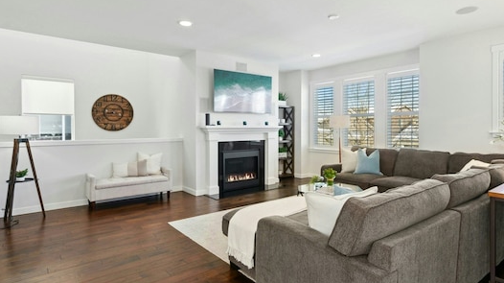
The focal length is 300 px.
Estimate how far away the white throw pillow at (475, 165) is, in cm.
374.8
